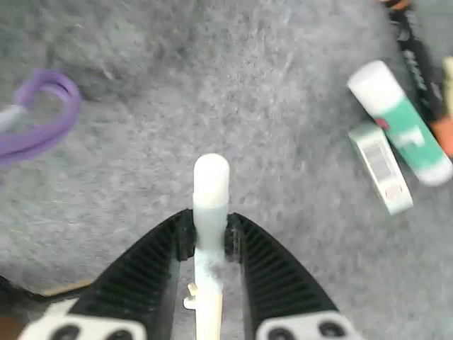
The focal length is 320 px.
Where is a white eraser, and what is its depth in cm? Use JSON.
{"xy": [382, 166], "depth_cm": 18.9}
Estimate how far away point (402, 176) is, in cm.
21.0
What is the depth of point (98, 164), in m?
0.21
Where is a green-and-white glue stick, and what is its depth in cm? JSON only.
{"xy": [403, 127], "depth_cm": 17.6}
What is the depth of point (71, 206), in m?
0.23
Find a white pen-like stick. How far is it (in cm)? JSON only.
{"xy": [211, 187], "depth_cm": 11.6}
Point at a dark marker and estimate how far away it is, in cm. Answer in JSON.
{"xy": [417, 49], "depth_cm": 16.7}
